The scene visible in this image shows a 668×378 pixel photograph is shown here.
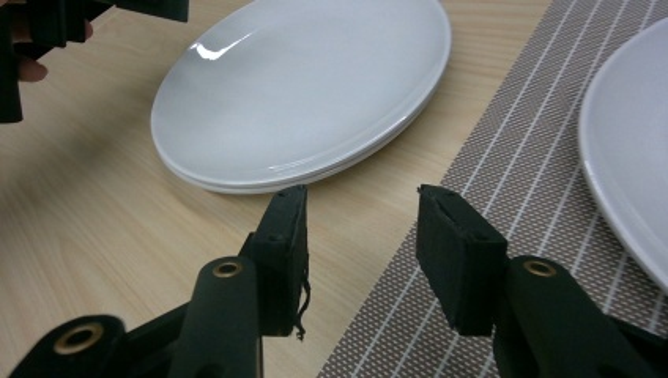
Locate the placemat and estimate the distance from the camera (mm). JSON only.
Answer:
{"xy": [487, 158], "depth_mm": 170}

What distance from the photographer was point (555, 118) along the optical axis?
0.564ft

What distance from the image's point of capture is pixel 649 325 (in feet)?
0.380

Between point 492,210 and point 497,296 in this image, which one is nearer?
point 497,296

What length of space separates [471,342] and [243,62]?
0.244 meters

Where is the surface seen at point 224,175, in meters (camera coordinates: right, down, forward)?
(-0.057, -0.007, 0.181)

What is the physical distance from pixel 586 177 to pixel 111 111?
0.343 m

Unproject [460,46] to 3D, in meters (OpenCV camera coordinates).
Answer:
(0.083, -0.093, 0.222)

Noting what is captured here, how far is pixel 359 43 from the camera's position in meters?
0.245

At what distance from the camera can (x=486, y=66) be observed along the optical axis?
0.206 meters

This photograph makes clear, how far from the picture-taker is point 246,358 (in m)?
0.047

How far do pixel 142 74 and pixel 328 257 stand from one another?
27.5 centimetres

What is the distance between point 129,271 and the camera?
19.1 centimetres

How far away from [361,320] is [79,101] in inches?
13.44

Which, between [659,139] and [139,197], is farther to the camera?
[139,197]

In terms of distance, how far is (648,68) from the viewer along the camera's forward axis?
0.527 ft

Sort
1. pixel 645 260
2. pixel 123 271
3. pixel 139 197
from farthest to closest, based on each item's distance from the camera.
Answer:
pixel 139 197
pixel 123 271
pixel 645 260

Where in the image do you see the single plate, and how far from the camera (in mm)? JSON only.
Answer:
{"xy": [629, 134], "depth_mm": 154}

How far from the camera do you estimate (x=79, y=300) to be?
0.189 m
